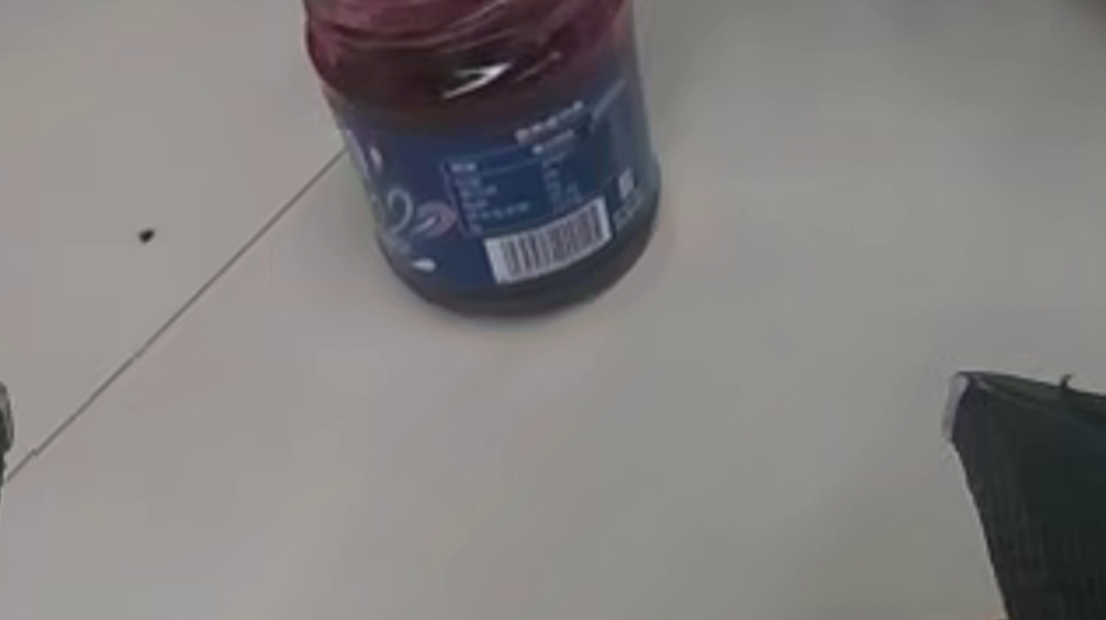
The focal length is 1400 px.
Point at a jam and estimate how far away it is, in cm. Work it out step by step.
Position in the image: (484, 85)
Edges: (329, 99), (631, 42)
Size in the image = sqrt((631 - 329)^2 + (99 - 42)^2) = 307 px
Actual size: about 5.3 cm
Depth = focal length * actual size / size in the image = 1400 * 5.3 / 307 = 24.2 cm
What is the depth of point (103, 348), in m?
0.300
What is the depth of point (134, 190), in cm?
33.2
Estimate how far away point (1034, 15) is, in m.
0.291
